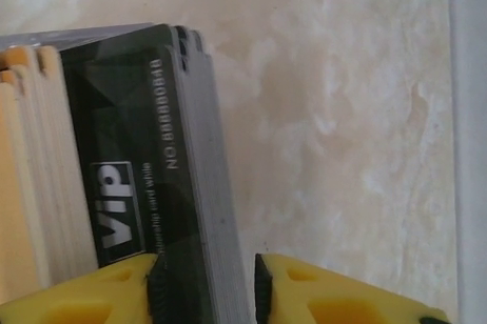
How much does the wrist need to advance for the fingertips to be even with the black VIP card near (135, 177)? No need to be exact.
~2 cm.
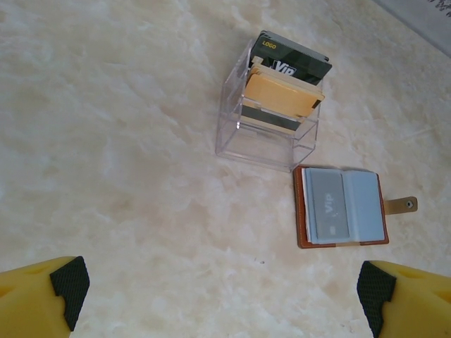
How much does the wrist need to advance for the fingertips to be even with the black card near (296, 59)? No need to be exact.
~26 cm.
